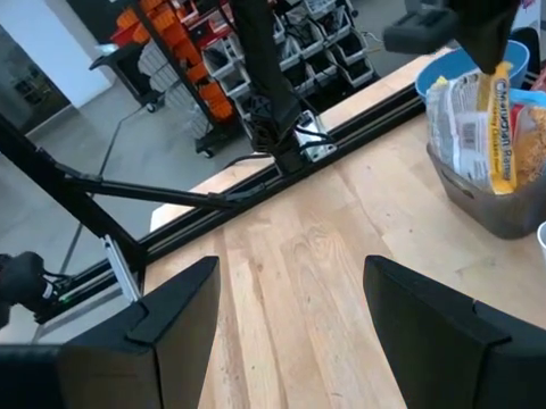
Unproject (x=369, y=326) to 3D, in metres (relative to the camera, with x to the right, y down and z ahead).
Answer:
(0.111, 0.142, 0.430)

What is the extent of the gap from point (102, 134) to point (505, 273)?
15.328 ft

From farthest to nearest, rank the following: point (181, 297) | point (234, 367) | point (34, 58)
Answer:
point (34, 58), point (234, 367), point (181, 297)

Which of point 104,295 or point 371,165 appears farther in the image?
point 104,295

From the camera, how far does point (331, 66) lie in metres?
2.224

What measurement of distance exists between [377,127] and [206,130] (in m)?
2.278

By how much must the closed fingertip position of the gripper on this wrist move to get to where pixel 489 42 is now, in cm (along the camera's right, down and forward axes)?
(19.0, -16.6, 23.1)

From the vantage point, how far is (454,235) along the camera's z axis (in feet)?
1.518

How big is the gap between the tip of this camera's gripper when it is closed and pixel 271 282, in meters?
0.448

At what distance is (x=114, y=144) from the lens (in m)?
4.068

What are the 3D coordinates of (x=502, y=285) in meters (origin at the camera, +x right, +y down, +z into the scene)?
(0.240, 0.086, 0.395)

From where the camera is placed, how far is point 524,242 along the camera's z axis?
41.6 centimetres

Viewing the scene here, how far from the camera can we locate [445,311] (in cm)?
7.1

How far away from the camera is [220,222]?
70.7 centimetres

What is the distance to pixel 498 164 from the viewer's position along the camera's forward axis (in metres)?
0.386

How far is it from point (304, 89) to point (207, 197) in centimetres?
174.6

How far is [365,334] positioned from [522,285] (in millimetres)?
168

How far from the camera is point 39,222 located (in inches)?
131.03

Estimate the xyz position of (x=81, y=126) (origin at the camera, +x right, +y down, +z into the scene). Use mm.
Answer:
(-2649, -1075, 4934)

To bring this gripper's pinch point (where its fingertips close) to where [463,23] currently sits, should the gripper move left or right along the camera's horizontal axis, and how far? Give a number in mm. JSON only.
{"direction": "right", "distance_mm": 155}

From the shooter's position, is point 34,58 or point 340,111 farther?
point 34,58

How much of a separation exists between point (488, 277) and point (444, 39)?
0.258 m

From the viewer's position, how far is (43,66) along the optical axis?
4.561 m

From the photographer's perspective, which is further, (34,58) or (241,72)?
(34,58)

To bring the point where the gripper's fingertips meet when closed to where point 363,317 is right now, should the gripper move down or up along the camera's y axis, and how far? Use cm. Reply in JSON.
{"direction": "down", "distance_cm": 11.5}

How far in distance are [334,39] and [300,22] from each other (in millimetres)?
220

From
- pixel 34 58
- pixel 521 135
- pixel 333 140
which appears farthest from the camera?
pixel 34 58
